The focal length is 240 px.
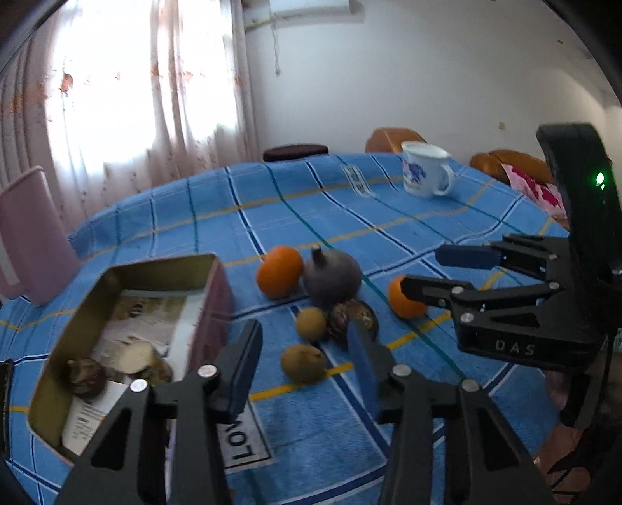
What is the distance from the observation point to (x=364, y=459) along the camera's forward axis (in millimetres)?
97

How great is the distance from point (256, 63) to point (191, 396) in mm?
2816

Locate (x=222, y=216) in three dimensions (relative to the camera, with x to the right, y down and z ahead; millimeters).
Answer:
(-135, -81, 369)

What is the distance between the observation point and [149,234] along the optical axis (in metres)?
0.338

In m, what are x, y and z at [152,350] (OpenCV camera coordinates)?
(-0.105, 0.059, 0.133)

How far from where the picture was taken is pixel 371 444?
0.104 m

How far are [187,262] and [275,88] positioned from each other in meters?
2.568

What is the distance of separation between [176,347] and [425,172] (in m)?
0.463

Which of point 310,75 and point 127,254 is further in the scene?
point 310,75

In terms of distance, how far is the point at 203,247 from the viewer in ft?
0.977

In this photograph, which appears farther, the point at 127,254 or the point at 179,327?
the point at 127,254

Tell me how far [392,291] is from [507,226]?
0.305m

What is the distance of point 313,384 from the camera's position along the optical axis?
0.473 feet

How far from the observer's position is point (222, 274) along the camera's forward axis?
0.193 m

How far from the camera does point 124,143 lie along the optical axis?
83.6 centimetres

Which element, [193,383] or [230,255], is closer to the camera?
[193,383]

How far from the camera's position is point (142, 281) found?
0.695ft

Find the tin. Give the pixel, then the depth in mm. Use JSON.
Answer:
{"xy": [117, 311], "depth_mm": 199}
